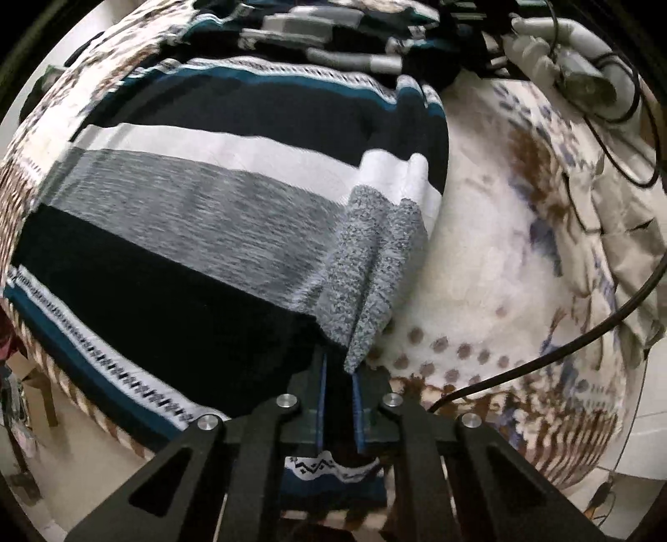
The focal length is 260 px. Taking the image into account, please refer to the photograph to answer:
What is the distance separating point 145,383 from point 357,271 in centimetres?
12.9

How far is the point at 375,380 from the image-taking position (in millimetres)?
92

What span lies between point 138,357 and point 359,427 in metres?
0.12

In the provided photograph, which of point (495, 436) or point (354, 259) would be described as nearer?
point (495, 436)

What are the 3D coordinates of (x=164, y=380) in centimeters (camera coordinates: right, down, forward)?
(-9.2, 5.1, 10.6)

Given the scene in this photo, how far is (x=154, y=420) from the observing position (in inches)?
3.95

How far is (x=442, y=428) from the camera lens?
6.7 cm

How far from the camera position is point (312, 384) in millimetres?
87

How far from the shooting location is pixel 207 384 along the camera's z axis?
0.356 feet

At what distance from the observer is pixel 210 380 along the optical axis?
0.11 metres

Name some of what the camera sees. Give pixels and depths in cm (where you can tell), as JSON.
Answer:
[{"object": "striped sweater", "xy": [208, 217], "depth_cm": 11.1}, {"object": "floral blanket", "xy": [479, 249]}, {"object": "beige cloth", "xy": [625, 233]}, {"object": "black cable", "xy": [542, 362]}]

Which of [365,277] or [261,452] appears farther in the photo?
[365,277]

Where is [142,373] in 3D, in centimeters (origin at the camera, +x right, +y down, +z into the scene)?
(-10.8, 5.0, 10.4)

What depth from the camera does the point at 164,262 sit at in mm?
109

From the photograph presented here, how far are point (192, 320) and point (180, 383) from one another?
0.115 ft

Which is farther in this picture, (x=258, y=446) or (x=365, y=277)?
(x=365, y=277)

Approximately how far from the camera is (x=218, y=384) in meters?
0.11

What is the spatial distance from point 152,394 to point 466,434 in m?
0.15
